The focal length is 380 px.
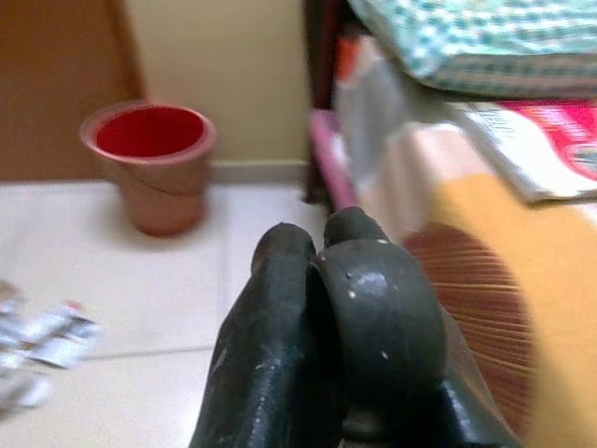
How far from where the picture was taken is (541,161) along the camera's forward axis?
46.1cm

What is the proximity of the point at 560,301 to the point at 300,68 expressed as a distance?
0.84 m

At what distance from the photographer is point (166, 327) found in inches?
34.55

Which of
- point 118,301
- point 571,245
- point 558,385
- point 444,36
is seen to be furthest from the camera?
point 118,301

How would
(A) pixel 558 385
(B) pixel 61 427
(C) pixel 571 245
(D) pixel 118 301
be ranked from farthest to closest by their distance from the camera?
(D) pixel 118 301 > (B) pixel 61 427 > (C) pixel 571 245 > (A) pixel 558 385

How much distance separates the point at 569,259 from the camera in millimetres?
375

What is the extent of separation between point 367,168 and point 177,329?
0.56 metres

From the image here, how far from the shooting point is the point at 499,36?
50.5 centimetres

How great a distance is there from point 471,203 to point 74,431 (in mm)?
804

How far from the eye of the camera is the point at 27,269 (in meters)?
0.96

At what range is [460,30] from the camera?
49.9 cm

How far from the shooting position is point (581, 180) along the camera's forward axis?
44.2cm

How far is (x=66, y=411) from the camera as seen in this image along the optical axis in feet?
2.46

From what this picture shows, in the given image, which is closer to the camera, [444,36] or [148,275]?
[444,36]

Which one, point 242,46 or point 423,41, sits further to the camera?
point 242,46

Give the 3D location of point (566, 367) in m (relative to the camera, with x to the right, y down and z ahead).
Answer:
(0.215, 0.122, 0.312)

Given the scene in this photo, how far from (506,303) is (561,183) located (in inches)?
6.66

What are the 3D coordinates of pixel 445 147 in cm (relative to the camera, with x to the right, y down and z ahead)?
(18.6, -9.0, 49.5)

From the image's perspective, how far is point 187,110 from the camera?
3.256ft

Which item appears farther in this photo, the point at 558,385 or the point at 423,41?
the point at 423,41

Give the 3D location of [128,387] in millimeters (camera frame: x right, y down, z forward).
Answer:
(-352, 349, 785)

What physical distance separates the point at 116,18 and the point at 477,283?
3.059ft

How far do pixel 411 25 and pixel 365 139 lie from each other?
7.69 inches
